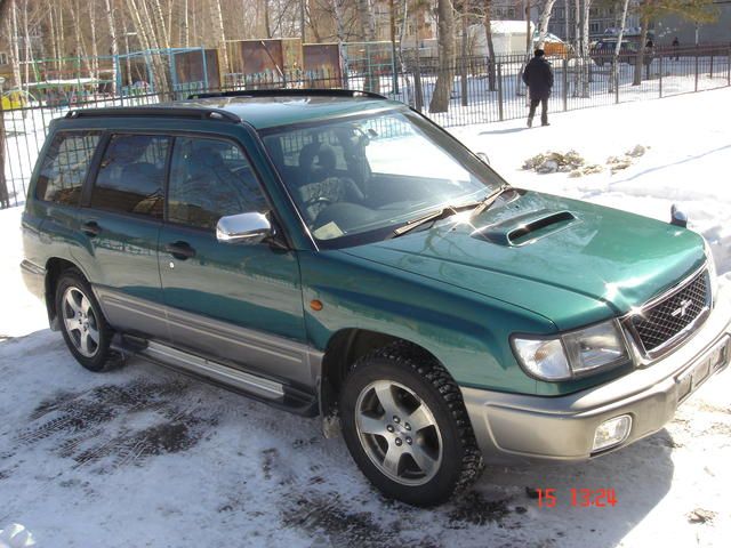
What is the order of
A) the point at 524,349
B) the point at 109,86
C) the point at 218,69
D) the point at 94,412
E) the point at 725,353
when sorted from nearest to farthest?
the point at 524,349
the point at 725,353
the point at 94,412
the point at 218,69
the point at 109,86

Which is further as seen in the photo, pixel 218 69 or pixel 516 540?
pixel 218 69

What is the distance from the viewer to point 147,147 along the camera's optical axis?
15.7 ft

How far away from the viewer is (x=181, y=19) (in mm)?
31859

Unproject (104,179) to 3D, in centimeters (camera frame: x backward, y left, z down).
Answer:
(-511, 167, -60)

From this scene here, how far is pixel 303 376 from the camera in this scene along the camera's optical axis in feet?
13.0

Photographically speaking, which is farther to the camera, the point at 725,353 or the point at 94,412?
the point at 94,412

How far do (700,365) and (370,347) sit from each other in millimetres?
1486

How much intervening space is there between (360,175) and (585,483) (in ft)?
6.31

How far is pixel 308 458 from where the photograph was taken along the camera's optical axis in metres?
4.18

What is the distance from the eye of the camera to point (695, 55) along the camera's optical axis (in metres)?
25.8

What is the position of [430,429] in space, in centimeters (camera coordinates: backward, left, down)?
(-354, -29, 69)

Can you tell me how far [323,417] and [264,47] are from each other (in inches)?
846

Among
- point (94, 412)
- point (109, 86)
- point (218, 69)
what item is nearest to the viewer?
point (94, 412)

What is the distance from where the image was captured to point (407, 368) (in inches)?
134

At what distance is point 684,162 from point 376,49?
20.9 m

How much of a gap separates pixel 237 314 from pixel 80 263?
65.6 inches

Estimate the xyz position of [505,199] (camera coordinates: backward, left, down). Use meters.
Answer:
(-4.50, -0.79, -0.42)

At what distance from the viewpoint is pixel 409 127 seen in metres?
4.89

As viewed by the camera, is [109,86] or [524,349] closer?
[524,349]

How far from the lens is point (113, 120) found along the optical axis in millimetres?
5102

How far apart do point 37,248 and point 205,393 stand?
5.65 ft

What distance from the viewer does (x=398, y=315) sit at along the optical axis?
134 inches
